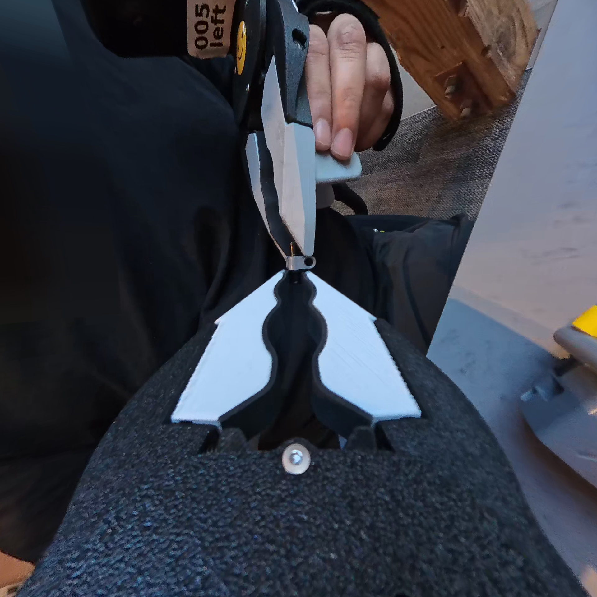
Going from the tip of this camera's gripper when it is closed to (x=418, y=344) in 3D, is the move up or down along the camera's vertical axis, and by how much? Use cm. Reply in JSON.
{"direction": "down", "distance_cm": 5.8}

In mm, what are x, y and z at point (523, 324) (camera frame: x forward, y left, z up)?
(106, -95, -11)

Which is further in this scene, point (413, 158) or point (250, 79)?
point (413, 158)

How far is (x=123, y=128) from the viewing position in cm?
19.6

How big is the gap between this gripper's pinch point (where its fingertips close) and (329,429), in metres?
0.18

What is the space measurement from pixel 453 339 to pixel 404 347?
62 millimetres

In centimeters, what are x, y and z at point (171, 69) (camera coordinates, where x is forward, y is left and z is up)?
(21.8, 11.1, 19.9)

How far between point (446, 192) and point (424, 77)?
13.07 inches

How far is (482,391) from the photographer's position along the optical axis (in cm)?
11.4

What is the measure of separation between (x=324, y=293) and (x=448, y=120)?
108.5 centimetres

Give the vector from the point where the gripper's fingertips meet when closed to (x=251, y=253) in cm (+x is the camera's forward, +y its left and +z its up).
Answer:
(8.3, 4.4, 2.8)

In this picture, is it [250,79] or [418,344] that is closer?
[250,79]

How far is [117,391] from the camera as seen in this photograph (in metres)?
0.21

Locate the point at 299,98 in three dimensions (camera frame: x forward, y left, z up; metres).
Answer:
(0.125, 0.000, 0.100)

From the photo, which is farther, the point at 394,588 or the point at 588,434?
the point at 588,434

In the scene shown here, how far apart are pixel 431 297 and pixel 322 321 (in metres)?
0.18

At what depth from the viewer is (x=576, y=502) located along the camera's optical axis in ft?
0.28

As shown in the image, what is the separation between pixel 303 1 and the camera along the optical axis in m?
0.16

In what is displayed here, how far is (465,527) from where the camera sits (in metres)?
0.04

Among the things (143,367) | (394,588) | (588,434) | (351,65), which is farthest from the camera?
(143,367)

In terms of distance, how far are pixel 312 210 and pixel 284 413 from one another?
191 mm

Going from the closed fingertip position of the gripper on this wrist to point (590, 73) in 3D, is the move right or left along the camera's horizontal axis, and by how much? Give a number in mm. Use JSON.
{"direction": "right", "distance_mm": 118}

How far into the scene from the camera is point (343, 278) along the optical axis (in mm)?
258

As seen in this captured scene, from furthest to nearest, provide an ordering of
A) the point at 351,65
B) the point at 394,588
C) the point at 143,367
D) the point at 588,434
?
the point at 143,367
the point at 351,65
the point at 588,434
the point at 394,588

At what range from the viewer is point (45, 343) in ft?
0.62

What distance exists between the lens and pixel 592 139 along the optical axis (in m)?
0.10

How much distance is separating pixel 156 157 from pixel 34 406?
216 millimetres
